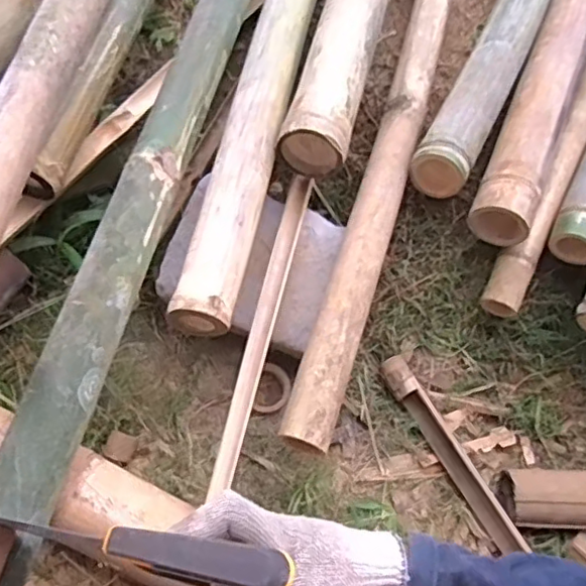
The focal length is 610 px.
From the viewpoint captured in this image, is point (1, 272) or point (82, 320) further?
point (1, 272)

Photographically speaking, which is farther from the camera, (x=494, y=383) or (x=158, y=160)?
(x=494, y=383)

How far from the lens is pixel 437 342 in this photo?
79.3 centimetres

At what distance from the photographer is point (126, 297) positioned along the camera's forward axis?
606 mm

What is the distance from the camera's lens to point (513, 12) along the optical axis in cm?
84.0

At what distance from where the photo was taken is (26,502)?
1.643ft

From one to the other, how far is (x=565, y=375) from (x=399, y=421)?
8.80 inches

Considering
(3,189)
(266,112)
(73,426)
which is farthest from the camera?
(266,112)

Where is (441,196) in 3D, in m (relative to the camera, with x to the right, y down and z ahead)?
(0.190, -0.120, 0.789)

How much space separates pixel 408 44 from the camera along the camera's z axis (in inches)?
34.03

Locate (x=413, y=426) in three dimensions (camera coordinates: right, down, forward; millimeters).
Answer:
(152, 171, 758)

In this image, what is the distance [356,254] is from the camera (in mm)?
699

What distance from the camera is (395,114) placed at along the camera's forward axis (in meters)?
0.799

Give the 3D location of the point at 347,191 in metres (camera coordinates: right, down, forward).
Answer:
(0.074, -0.135, 0.842)

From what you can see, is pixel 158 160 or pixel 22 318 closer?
pixel 158 160

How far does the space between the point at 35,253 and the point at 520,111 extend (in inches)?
25.02

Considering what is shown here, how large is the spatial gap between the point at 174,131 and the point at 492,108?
0.394 meters

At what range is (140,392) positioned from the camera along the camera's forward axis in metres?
0.766

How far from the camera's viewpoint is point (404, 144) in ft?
2.527

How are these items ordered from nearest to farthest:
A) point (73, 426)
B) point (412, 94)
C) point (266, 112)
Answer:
point (73, 426), point (266, 112), point (412, 94)

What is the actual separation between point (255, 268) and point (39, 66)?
1.045ft

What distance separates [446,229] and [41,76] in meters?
0.512

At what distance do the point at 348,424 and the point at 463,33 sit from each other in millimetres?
612
